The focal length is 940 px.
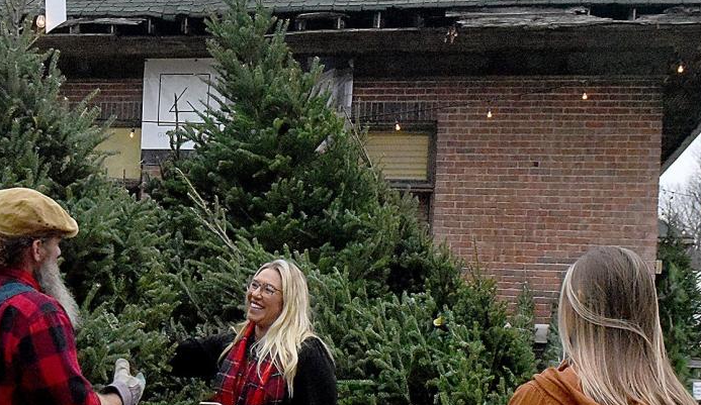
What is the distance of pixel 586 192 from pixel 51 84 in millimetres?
6838

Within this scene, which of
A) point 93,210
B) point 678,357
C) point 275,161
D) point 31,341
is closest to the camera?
point 31,341

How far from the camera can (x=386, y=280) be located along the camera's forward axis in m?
6.25

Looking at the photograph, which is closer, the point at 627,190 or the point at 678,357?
the point at 627,190

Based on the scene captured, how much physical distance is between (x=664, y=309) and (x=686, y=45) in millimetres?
4820

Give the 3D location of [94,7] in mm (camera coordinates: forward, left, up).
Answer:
(10571, 2904, 2219)

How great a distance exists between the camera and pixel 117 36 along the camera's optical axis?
10.4 meters

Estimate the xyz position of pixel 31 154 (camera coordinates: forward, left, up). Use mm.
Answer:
(4008, 1389, 215)

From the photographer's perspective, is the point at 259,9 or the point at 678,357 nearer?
the point at 259,9

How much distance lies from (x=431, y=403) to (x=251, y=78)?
106 inches

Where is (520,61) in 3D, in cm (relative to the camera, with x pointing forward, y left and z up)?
(1024, -177, 148)

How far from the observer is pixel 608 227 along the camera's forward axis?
993 cm

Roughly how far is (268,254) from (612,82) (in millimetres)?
5744

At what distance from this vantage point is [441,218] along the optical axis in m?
10.2

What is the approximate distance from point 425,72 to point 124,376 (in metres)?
7.80

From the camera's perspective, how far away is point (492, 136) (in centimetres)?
1021

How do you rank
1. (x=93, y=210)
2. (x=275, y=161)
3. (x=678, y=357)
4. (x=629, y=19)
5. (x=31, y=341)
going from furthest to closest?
(x=678, y=357) → (x=629, y=19) → (x=275, y=161) → (x=93, y=210) → (x=31, y=341)

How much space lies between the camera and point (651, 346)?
2.44 metres

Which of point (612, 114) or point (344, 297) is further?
point (612, 114)

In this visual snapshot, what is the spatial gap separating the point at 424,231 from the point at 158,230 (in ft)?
5.94

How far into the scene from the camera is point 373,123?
34.1ft

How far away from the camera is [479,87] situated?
10.3 meters

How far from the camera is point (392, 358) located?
4814 millimetres
